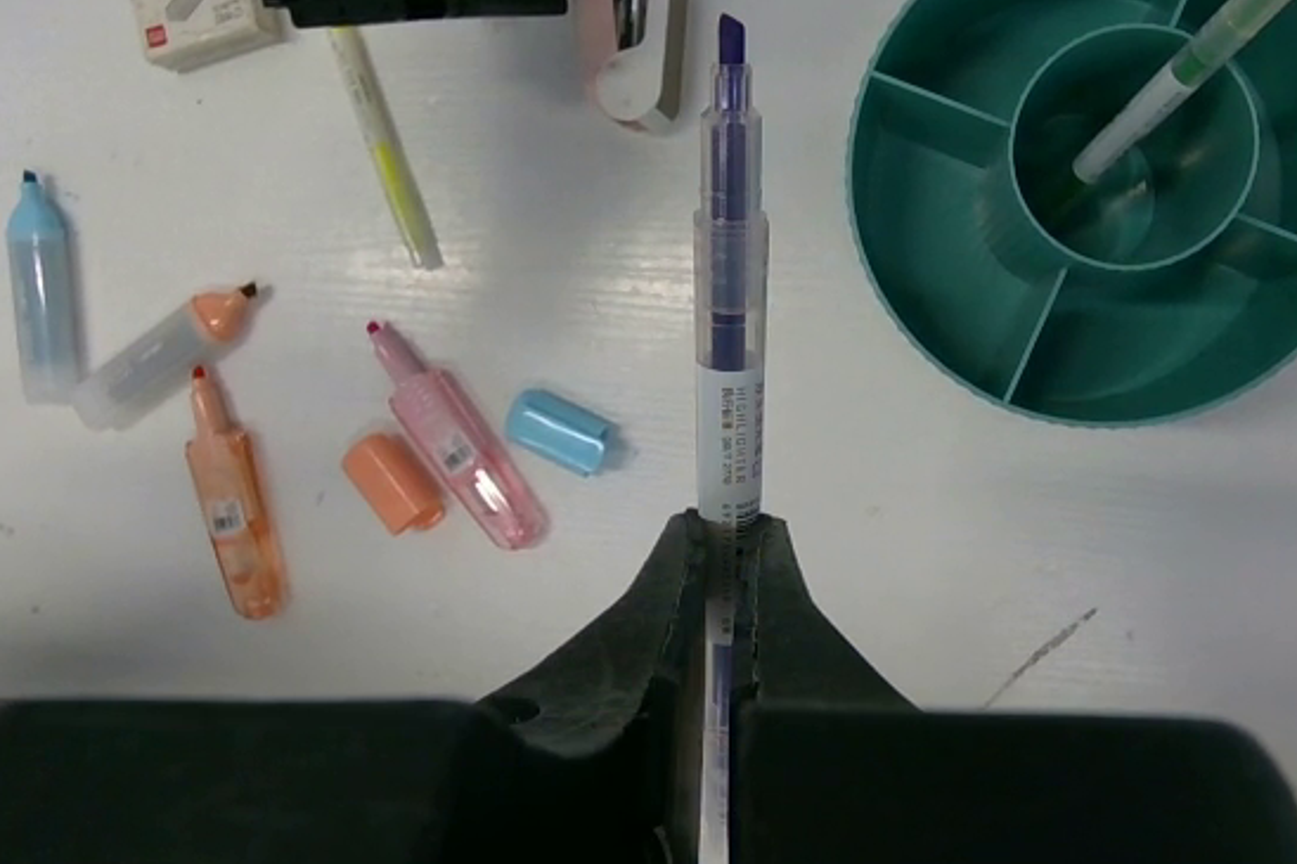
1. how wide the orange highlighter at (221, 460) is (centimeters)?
2.5 cm
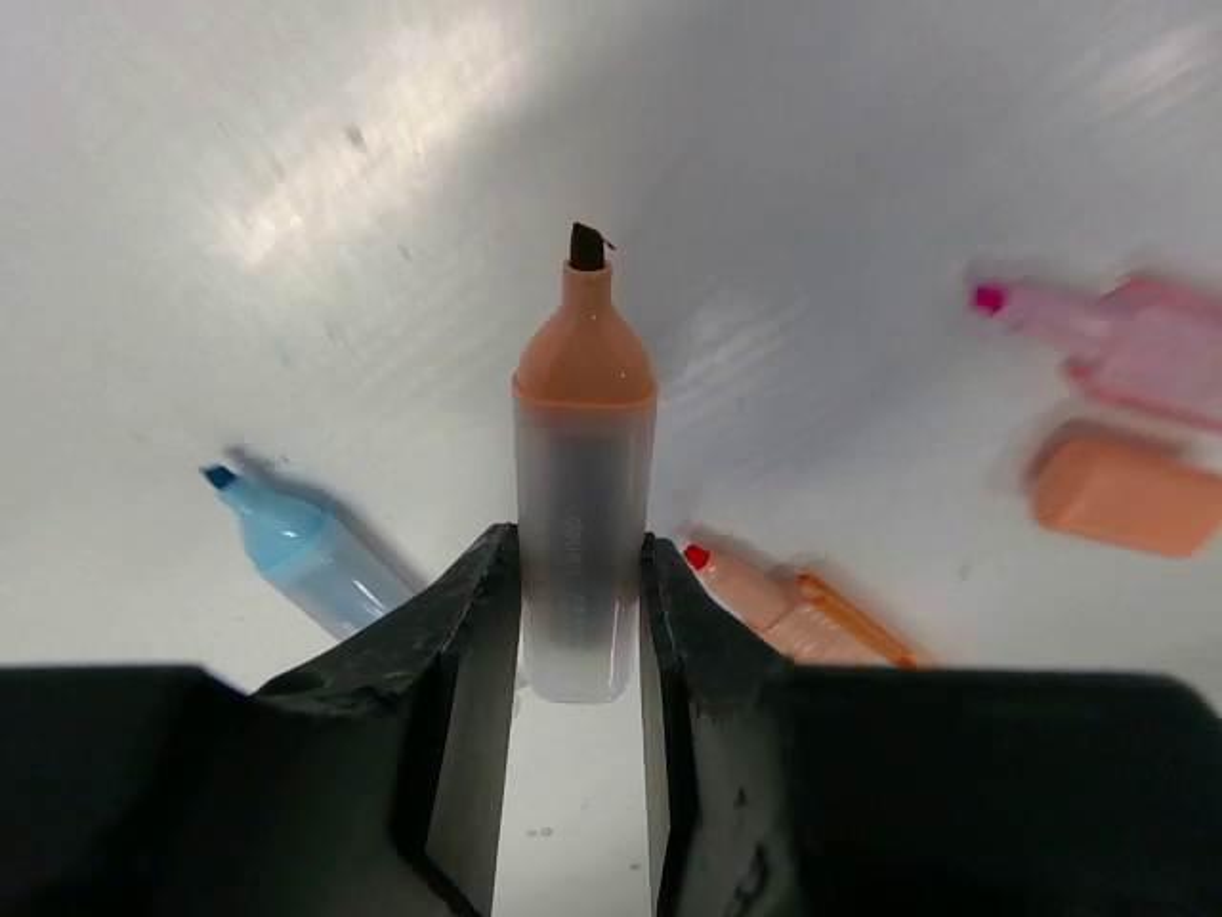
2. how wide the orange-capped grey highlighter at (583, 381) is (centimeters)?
2.3 cm
